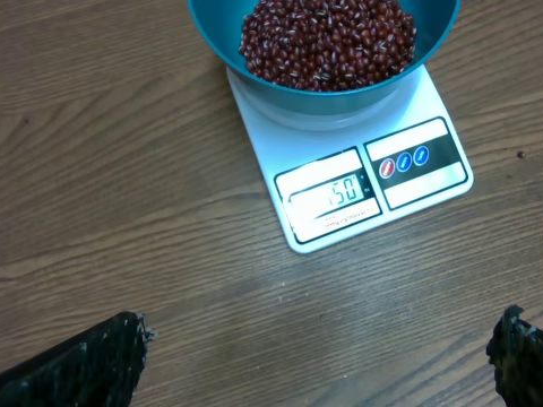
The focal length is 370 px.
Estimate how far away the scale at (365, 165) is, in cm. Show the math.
Actual span ≈ 15.2 cm
Opposite edges: (259, 165), (441, 99)
Span in the image = √((441 - 259)² + (165 - 99)²) = 194 px
Distance = focal length × actual span / span in the image = 370 × 15.2 / 194 = 29.0 cm
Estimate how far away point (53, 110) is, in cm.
31.0
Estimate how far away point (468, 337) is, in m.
0.271
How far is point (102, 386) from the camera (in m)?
0.081
